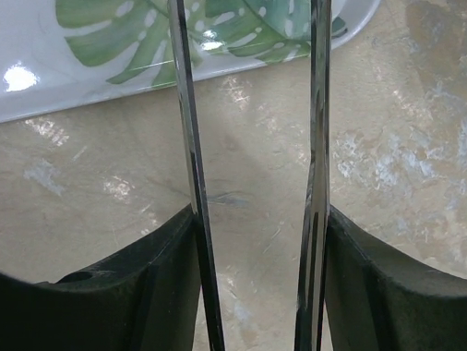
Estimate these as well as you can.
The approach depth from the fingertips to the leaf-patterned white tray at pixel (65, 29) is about 0.07 m.
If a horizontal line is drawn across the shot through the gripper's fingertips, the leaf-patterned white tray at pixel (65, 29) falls above it.
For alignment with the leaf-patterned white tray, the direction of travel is left.
